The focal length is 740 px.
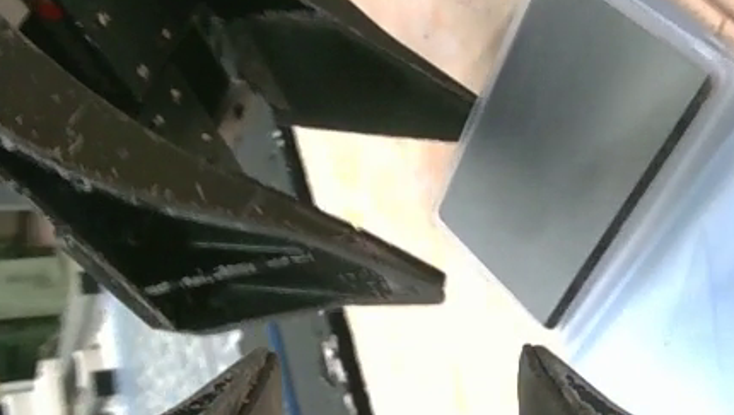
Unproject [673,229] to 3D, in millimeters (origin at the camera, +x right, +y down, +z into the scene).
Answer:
(73, 5, 170)

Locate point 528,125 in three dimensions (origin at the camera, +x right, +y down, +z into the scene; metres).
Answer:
(0.047, -0.023, 0.211)

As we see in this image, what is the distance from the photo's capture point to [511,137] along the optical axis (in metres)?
0.218

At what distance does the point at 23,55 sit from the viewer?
156 millimetres

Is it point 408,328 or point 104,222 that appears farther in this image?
point 408,328

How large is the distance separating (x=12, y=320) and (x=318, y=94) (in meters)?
5.891

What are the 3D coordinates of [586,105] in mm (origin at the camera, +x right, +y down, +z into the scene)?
(57, -27, 191)

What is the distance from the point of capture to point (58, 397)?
1.033m

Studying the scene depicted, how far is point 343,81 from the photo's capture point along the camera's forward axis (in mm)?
224

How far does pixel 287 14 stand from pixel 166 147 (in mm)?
59

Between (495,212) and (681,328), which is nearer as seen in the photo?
(681,328)

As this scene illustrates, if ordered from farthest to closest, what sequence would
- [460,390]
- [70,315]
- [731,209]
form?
1. [70,315]
2. [460,390]
3. [731,209]

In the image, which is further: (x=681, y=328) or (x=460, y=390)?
(x=460, y=390)

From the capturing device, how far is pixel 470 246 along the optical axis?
0.238 meters

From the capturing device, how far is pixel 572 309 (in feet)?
0.660

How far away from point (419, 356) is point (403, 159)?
0.077 meters

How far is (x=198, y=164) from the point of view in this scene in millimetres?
175

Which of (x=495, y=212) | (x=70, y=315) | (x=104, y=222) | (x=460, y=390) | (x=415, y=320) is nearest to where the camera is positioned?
(x=104, y=222)

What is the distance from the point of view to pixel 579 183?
0.194 metres

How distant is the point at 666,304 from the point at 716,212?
0.085 ft

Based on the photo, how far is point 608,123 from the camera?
0.185 metres

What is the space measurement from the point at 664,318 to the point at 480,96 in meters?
0.092

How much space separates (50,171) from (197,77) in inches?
2.78
